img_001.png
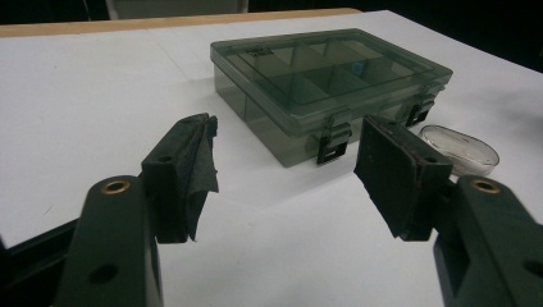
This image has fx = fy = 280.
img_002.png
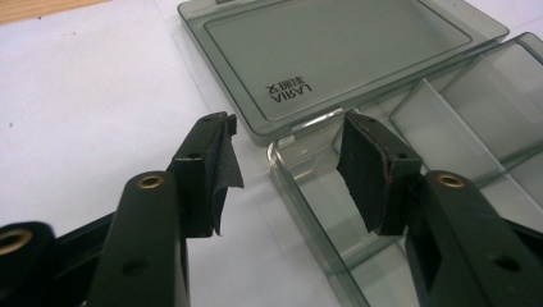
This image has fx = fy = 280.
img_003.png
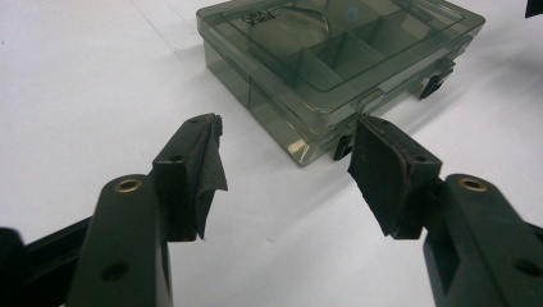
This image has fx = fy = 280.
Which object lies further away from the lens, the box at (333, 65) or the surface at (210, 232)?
box at (333, 65)
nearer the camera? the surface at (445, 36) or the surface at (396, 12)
surface at (445, 36)
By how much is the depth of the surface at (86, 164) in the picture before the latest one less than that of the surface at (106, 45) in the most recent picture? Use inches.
2.9
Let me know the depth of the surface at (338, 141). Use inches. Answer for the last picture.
7.6
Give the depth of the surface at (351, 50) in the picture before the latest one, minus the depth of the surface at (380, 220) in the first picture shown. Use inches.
1.2
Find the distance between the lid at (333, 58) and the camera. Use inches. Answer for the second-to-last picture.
8.3
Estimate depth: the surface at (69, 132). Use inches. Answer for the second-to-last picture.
6.6
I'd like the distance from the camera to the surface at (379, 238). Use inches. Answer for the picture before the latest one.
6.3
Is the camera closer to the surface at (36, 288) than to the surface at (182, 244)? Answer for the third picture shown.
Yes.
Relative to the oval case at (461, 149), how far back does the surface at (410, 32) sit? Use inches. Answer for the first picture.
12.3
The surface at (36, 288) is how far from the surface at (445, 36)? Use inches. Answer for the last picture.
10.4
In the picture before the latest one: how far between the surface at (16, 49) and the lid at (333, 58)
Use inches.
8.8
